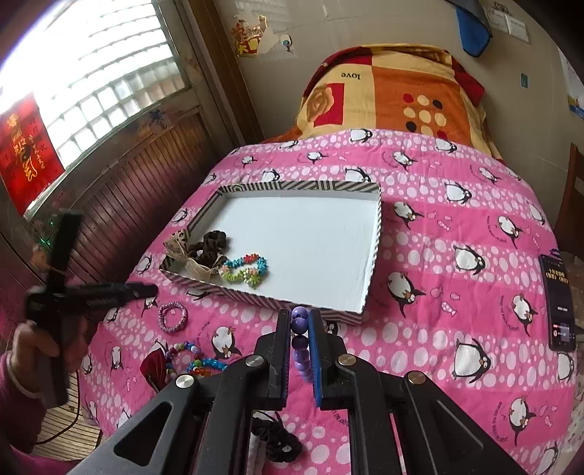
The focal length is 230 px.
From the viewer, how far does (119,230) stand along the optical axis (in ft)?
1.550

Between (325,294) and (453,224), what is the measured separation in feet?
0.764

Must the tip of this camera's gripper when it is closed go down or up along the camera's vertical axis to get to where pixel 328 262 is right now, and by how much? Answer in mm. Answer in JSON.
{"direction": "up", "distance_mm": 32}

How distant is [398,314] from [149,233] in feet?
2.160

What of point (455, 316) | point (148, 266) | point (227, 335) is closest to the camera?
point (455, 316)

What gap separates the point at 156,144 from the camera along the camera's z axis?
505 mm

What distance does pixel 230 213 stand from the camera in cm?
43.4

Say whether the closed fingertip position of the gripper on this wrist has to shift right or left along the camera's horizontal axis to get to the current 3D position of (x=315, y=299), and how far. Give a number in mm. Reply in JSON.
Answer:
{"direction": "right", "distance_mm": 26}

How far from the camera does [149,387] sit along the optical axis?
0.778 feet

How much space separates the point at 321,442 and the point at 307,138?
1.982 feet

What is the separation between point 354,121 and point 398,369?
0.524 metres

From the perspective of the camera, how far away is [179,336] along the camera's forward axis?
0.931 feet

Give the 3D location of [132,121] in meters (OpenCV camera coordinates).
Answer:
(-0.438, -0.373, 0.405)

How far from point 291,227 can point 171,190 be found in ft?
1.585

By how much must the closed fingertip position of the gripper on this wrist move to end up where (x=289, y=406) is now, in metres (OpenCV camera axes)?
(-0.006, 0.118, 0.070)

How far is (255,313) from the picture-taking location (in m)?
0.282

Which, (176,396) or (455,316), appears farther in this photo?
(455,316)

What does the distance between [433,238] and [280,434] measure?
1.037ft

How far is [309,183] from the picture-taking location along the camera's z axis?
1.245 feet

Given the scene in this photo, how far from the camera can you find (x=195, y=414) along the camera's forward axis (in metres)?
0.052

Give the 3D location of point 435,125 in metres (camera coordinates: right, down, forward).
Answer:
(0.333, -0.315, 0.385)

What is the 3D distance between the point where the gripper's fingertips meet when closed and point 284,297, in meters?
0.159

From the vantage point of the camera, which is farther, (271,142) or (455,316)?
(271,142)

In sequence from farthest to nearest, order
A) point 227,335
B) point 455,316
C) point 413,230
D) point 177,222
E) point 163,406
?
1. point 177,222
2. point 413,230
3. point 227,335
4. point 455,316
5. point 163,406

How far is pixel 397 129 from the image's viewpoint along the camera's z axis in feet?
1.372

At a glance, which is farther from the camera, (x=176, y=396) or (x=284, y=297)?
(x=284, y=297)

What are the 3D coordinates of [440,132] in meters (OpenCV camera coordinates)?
(0.340, -0.294, 0.380)
